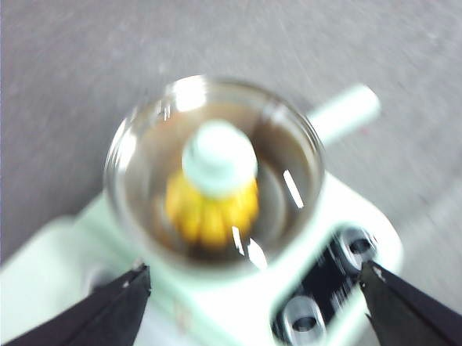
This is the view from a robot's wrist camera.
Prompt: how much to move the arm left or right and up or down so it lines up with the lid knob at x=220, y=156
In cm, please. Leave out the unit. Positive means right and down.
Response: -2.3, -1.3

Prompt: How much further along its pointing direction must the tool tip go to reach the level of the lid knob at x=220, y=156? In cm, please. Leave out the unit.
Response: 10.5

